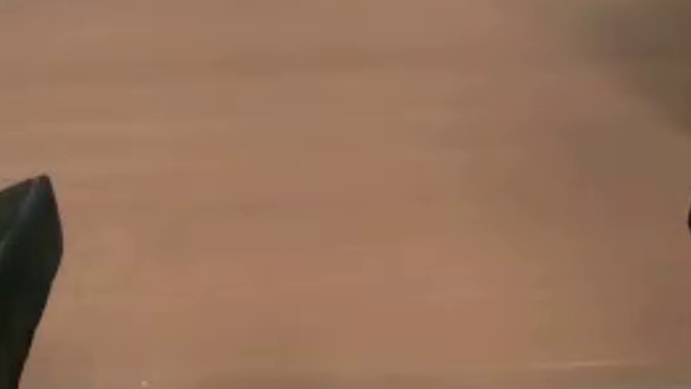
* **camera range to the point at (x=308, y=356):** 382 millimeters.
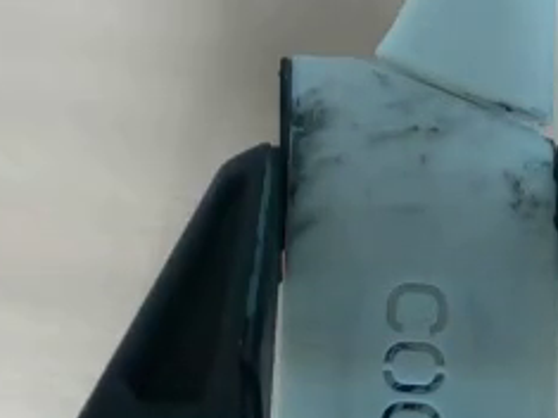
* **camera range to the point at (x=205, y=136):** 311 millimeters.
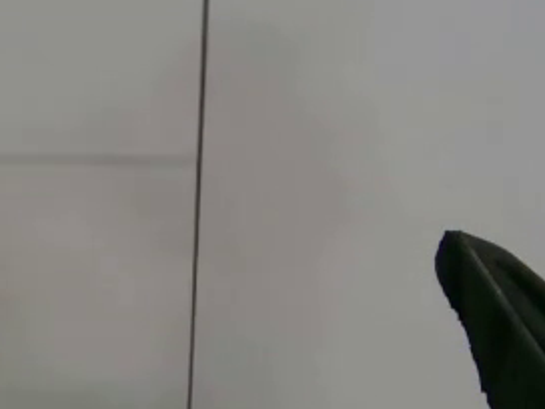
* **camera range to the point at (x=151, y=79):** 320 millimeters.
